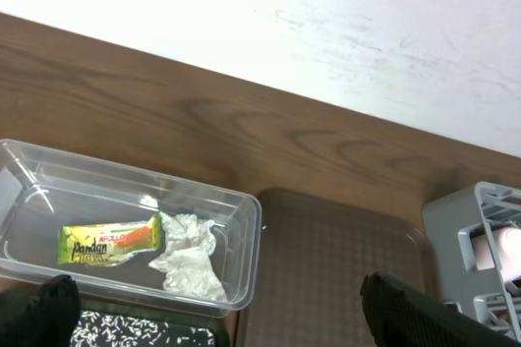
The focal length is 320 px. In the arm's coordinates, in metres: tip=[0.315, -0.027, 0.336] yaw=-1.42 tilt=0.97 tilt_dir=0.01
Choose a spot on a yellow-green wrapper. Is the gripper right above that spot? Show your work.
Yellow-green wrapper: pixel (101, 245)
Where the gripper would land: (156, 335)
Error right in the image ≈ -0.080 m
Error up in the image ≈ 0.103 m
Image right, in the arm's axes = (cos(yaw), sin(yaw)) = (cos(-1.42), sin(-1.42)) = (0.150, -0.989)
Image up, in the arm's axes = (-sin(yaw), cos(yaw)) = (0.989, 0.150)
Move = error right × image right + error up × image up = -0.080 × (0.150, -0.989) + 0.103 × (0.989, 0.150) = (0.090, 0.095) m
Target = tip + move = (0.315, -0.027) + (0.090, 0.095) = (0.405, 0.068) m
Length of the move = √(0.090² + 0.095²) = 0.131 m
Lined up (within 0.02 m)? 0.131 ≥ 0.02, so no
